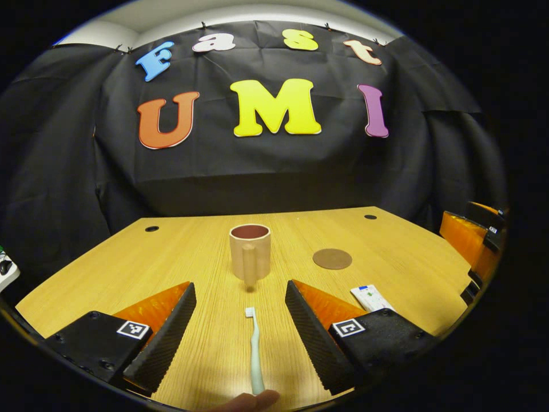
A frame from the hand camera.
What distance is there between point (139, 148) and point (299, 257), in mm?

approx. 724 mm

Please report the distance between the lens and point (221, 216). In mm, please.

approx. 627 mm

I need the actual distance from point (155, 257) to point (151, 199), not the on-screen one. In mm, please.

approx. 377 mm

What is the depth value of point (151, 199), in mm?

approx. 599 mm

